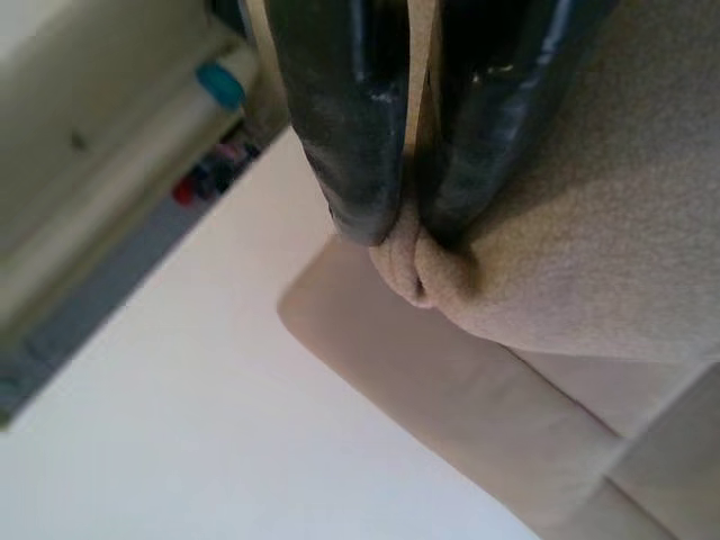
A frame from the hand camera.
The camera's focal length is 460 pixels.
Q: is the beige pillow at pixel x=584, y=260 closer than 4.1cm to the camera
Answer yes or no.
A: No.
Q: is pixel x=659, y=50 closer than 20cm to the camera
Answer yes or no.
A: Yes.
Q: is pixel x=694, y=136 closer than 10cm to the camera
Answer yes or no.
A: Yes.
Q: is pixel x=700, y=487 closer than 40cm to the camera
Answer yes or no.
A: No.
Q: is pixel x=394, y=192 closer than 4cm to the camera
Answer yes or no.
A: No.
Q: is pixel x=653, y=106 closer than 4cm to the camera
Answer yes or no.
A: No.
